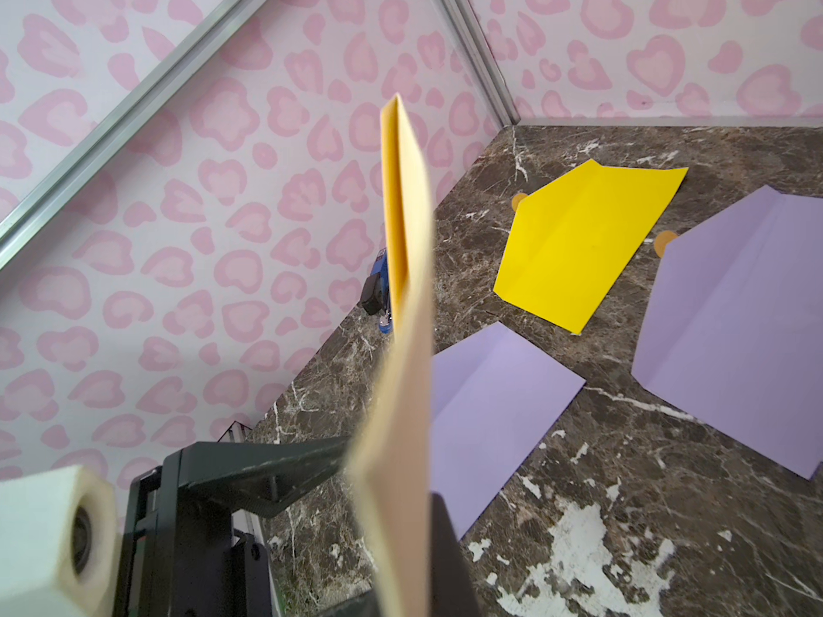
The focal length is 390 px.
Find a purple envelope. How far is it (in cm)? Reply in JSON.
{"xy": [790, 290], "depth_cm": 31.9}
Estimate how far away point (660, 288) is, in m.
0.348
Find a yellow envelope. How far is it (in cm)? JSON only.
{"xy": [583, 224], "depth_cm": 48.2}
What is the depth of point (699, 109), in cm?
49.0
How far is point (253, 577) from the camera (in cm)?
17.9
